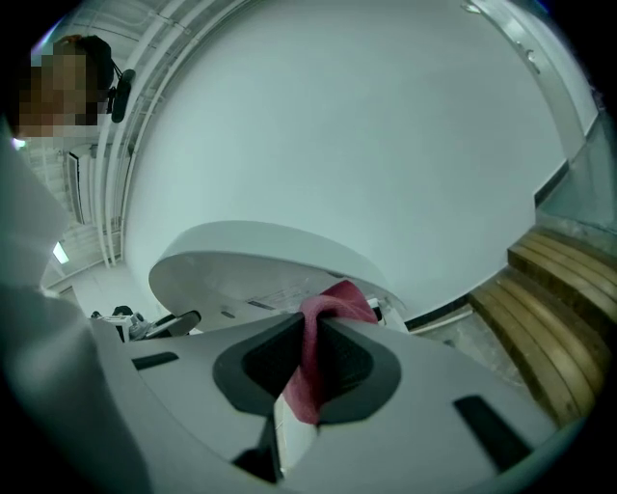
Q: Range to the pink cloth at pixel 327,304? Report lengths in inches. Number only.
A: 4.1
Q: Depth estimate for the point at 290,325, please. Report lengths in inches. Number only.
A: 3.3
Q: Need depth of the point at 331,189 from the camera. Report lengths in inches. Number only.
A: 23.5
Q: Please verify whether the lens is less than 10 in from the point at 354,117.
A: No
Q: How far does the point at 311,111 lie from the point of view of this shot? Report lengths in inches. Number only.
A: 20.0
